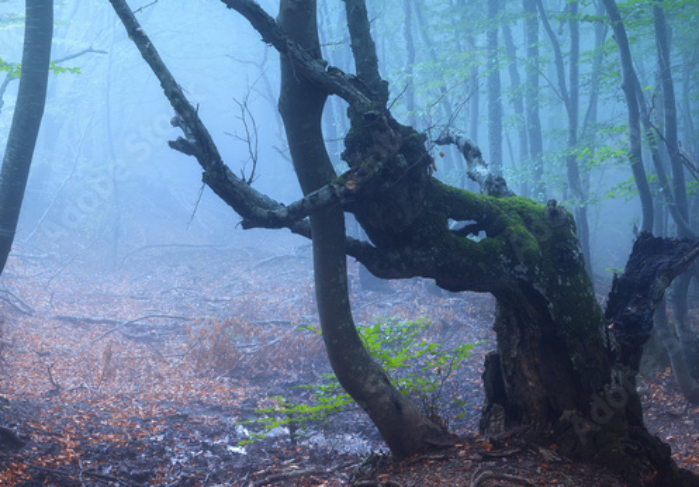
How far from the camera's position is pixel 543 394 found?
6303mm

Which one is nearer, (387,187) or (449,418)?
(387,187)

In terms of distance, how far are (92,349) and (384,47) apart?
2016 centimetres

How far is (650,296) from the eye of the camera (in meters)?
6.44

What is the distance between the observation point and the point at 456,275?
5.81 meters

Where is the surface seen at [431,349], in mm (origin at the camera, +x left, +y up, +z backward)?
(-764, -1026, -7225)

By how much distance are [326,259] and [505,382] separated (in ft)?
6.51

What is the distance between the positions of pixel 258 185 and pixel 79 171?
1231cm

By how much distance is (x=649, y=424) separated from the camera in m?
10.4

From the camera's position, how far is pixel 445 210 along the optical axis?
19.6 ft

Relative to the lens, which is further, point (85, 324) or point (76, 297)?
point (76, 297)

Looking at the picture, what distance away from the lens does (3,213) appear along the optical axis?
7646mm

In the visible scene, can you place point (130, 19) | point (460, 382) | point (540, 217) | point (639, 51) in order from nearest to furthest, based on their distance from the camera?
point (130, 19) < point (540, 217) < point (460, 382) < point (639, 51)

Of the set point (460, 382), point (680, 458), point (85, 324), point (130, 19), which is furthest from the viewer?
point (85, 324)

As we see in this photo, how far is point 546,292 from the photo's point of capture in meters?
6.03

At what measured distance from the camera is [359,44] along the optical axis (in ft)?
19.6

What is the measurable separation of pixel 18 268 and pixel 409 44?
42.8 feet

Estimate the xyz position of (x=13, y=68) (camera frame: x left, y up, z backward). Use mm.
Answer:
(4712, 2450, -9111)

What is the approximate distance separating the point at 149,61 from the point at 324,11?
18631 mm

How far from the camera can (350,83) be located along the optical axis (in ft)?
17.8

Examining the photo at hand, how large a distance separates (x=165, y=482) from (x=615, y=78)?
11.5 m

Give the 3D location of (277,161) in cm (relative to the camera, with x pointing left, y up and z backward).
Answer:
(444, 503, -4186)
